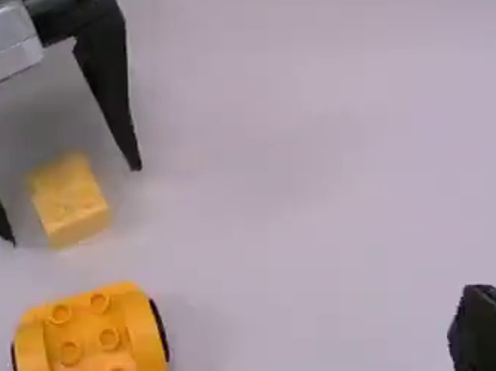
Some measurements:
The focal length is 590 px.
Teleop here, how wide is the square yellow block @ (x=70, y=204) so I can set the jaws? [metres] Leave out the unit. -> 0.031
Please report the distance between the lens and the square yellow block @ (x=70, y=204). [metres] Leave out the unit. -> 0.279
